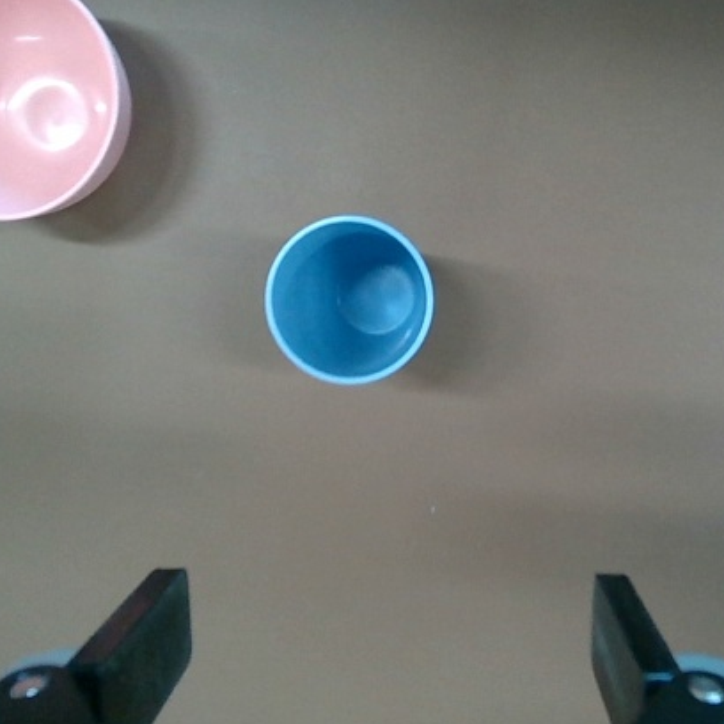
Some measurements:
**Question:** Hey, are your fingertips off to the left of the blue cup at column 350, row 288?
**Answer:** No

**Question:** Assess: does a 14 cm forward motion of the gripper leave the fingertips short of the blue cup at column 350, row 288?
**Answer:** Yes

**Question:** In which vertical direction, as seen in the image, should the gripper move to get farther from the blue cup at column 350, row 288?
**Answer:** Down

